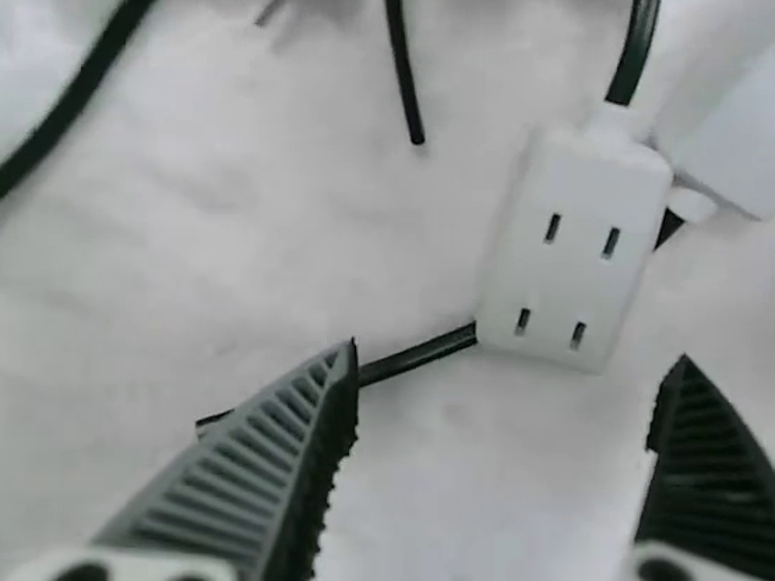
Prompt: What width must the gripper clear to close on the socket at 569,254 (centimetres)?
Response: Around 3.2 cm

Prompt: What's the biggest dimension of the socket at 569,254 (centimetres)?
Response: Around 5.6 cm

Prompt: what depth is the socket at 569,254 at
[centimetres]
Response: Around 14.0 cm

